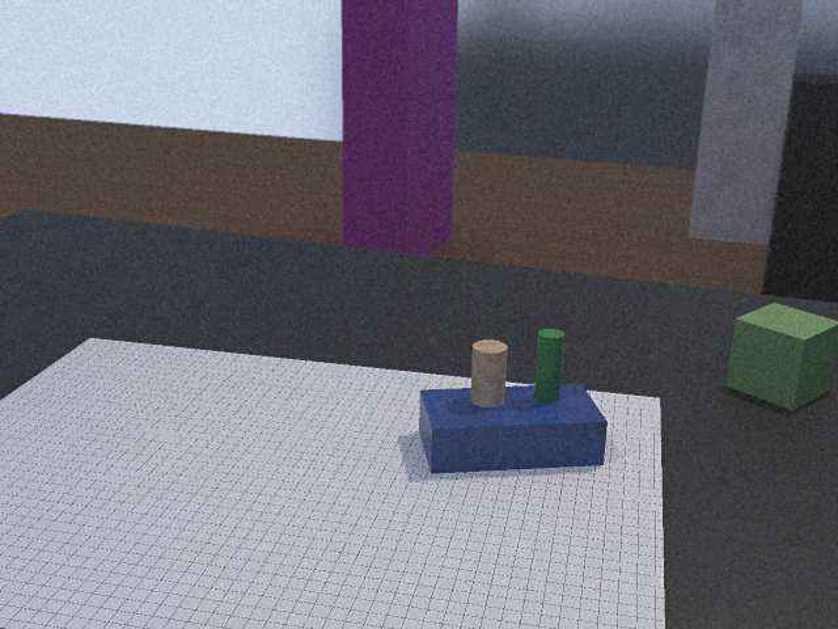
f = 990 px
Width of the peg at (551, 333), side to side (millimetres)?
Approx. 15 mm

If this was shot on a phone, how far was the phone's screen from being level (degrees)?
Approx. 70°

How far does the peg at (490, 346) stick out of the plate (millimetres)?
Approx. 35 mm

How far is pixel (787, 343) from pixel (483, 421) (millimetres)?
Approx. 222 mm

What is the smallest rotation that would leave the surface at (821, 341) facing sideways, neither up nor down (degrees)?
Approx. 1°

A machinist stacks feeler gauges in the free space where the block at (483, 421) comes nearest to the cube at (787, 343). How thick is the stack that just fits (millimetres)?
Approx. 129 mm

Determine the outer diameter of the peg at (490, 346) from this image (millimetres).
Approx. 20 mm

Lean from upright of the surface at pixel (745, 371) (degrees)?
Approx. 0°

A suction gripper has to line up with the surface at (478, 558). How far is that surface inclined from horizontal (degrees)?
Approx. 0°

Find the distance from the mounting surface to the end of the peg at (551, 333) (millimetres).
Approx. 41 mm

